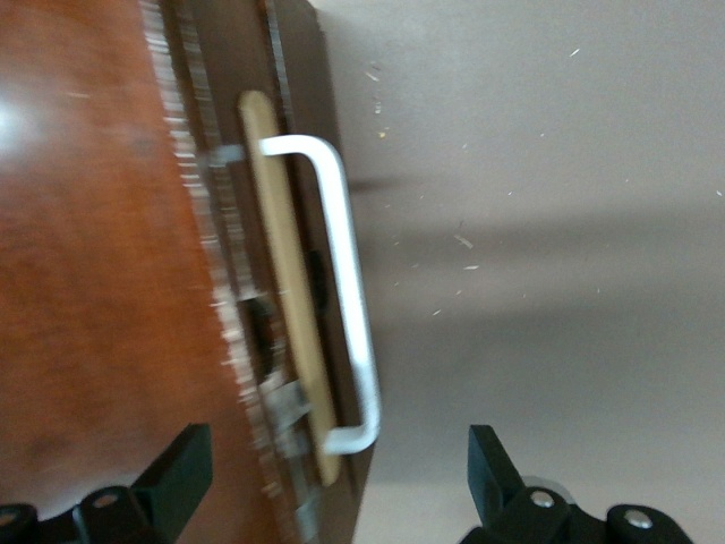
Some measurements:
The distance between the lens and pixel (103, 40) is 139 millimeters.
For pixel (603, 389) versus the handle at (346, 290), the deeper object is pixel (603, 389).
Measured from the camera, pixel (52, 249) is 166 millimeters away.
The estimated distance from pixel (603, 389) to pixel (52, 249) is 395 millimeters.
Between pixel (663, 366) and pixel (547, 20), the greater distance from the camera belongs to pixel (663, 366).
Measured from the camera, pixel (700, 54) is 286 millimeters away.
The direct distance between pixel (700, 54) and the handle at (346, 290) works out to 285 millimeters.
